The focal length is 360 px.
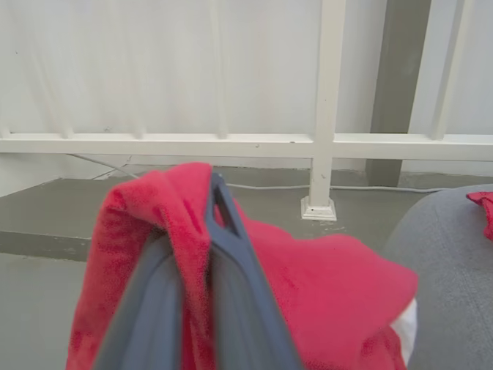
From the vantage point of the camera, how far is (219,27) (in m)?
0.65

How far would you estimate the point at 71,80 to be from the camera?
97.5cm

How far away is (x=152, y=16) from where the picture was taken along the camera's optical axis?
0.86 metres

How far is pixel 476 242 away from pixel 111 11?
660mm

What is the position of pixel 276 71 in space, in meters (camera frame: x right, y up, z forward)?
(0.078, 0.292, 0.922)

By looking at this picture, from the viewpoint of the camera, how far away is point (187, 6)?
2.784 ft

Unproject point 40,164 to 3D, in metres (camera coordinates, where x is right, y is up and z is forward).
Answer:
(-0.593, 0.056, 0.960)

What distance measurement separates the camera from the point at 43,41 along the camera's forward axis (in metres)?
0.69

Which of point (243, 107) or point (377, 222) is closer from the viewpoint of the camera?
point (377, 222)

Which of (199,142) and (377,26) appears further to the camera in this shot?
(377,26)

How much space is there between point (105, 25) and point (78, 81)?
0.19 meters

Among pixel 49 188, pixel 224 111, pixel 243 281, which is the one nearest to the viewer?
pixel 243 281

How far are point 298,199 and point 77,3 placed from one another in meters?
0.77

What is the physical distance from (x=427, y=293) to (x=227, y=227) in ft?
1.24

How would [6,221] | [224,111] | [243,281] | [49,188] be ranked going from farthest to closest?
[49,188], [6,221], [224,111], [243,281]

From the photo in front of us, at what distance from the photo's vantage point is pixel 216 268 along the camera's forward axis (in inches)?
2.91

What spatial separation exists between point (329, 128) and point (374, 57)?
12.08 inches

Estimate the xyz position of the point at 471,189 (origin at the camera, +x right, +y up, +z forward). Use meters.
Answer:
(0.271, -0.004, 0.481)

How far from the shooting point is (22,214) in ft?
2.81

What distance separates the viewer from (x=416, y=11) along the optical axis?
770 mm

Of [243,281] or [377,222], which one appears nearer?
[243,281]

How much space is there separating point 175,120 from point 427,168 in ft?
2.19

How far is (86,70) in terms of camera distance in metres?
0.96
